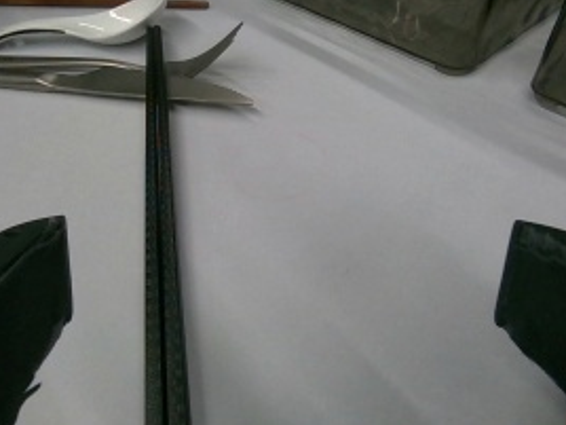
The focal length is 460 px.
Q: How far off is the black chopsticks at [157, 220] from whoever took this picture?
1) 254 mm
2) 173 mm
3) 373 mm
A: 2) 173 mm
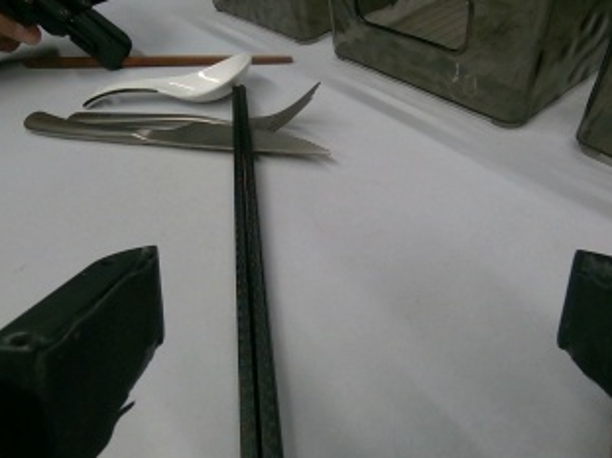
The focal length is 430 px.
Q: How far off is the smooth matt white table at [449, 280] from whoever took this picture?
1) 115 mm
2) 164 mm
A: 2) 164 mm
